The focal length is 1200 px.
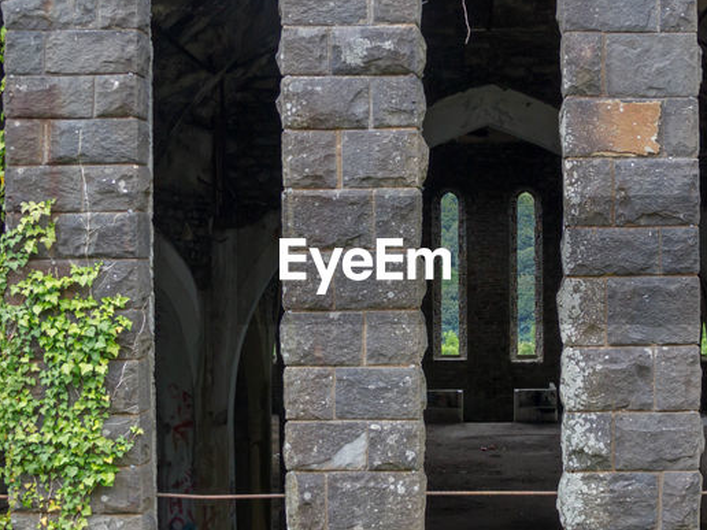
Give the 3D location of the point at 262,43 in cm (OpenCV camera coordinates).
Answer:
(-70, -175, 962)

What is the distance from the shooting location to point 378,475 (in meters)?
4.79

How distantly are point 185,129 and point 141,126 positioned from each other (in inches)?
168

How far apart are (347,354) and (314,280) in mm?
324

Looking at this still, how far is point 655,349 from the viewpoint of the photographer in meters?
4.66

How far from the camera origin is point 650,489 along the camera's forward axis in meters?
4.65

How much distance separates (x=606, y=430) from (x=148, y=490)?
1882mm

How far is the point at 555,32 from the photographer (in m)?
9.96

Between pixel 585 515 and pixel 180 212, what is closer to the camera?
pixel 585 515

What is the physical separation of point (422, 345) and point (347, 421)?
0.43 meters

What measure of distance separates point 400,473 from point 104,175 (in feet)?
5.54

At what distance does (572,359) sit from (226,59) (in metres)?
5.40

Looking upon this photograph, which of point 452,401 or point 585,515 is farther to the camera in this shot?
point 452,401

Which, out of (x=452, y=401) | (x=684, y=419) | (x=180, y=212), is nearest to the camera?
(x=684, y=419)

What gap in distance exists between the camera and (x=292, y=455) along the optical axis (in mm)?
4823

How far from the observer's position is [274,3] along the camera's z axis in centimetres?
919

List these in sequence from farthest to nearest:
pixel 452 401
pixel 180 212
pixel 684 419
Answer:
pixel 452 401
pixel 180 212
pixel 684 419

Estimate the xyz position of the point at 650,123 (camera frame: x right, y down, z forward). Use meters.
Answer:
(1.18, -0.56, 4.67)

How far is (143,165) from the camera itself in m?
5.03

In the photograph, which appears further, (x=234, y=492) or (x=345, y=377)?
(x=234, y=492)

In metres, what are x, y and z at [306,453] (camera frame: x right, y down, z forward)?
(-0.18, 0.75, 4.82)

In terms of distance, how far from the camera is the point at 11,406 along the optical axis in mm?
5020

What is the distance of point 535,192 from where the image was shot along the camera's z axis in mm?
20096
